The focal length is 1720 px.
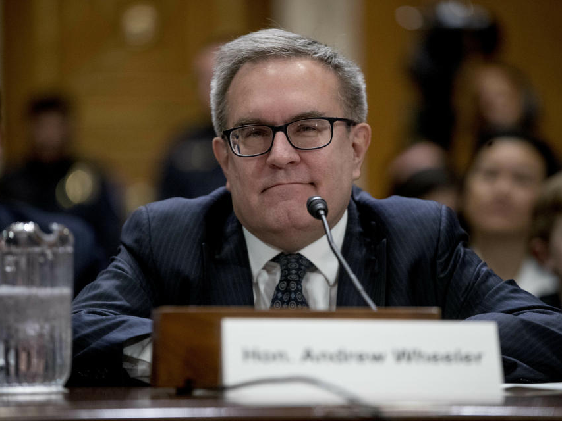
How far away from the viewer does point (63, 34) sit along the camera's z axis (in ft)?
37.5

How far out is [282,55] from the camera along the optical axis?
3900 mm

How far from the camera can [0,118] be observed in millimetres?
5949

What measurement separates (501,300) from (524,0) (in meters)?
7.57

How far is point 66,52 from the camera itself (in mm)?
11452

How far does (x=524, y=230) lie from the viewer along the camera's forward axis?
7.02m

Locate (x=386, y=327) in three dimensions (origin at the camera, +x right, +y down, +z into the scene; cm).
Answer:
(15, 17, 246)

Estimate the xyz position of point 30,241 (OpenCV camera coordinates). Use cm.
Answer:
(-41, 5, 279)

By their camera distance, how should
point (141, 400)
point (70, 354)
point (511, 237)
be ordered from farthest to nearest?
point (511, 237)
point (70, 354)
point (141, 400)

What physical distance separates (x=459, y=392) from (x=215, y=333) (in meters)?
0.36

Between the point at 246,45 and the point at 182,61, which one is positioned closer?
the point at 246,45

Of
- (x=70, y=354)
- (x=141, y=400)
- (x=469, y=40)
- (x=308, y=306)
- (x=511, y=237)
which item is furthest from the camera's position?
(x=469, y=40)

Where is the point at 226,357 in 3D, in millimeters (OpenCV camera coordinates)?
(-75, 203, 2377)

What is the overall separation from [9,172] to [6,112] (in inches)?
86.6

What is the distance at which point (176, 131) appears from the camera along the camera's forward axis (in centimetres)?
1131

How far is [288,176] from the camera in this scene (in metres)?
3.78

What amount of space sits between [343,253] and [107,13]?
760cm

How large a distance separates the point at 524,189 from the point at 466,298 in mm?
3276

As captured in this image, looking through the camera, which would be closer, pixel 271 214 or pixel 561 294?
pixel 271 214

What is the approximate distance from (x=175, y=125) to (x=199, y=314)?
898 centimetres

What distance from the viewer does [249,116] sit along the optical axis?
12.6ft

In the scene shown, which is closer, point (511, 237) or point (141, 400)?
point (141, 400)

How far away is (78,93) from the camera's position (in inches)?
447
